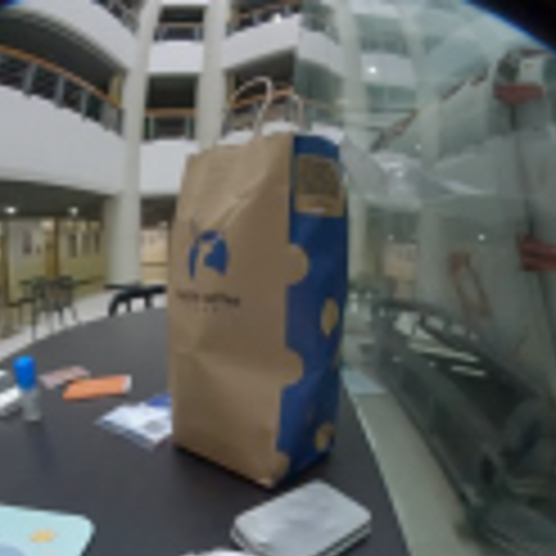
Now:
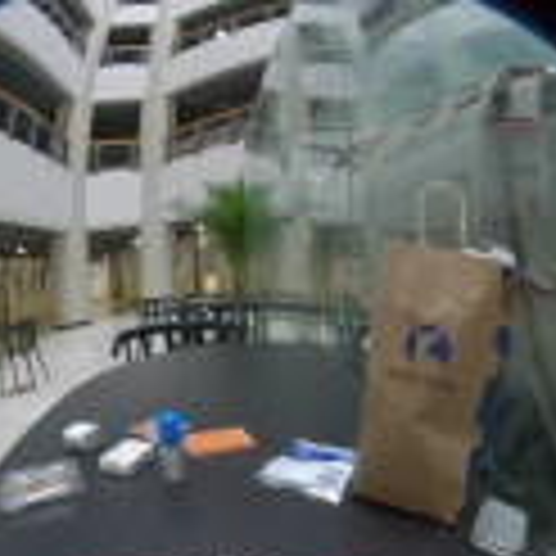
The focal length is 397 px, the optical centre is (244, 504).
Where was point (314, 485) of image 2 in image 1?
[140, 431]
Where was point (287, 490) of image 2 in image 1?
[116, 435]
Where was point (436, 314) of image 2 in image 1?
[216, 216]
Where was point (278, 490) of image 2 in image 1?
[109, 435]
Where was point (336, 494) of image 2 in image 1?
[155, 441]
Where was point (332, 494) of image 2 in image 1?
[151, 441]
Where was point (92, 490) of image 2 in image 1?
out of view
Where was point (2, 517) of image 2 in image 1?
out of view
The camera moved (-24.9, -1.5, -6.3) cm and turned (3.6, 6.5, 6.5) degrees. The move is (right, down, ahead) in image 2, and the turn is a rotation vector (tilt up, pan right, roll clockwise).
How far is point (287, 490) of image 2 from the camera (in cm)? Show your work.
Same point in image 1: (116, 435)
Lens distortion: too large to triangulate
Depth by eye ~ 46.2 cm
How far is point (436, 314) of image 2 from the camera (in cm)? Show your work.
Same point in image 1: (216, 216)
Lens distortion: too large to triangulate
Depth by eye ~ 30.5 cm
